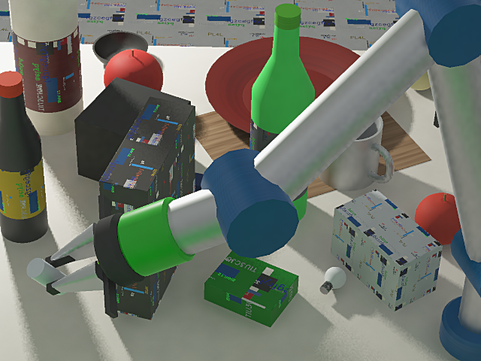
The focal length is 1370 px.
is the cylinder seen at (43, 272) thinner than 0.1 ft across Yep.
How wide is the box seen at (385, 249) where the fingers would close on it? Maybe 0.3 ft.
For the bulb seen at (333, 280), is its width over 0.039 ft? Yep.
ok so the bowl seen at (117, 44) and the bulb seen at (333, 280), which one is further away from the camera in this shot My answer is the bowl.
In person, which is bigger, the cylinder seen at (43, 272) or the box seen at (385, 249)? Larger one: the box.
Of the cylinder seen at (43, 272) and the box seen at (385, 249), which one is farther from the camera? I'd go with the box.
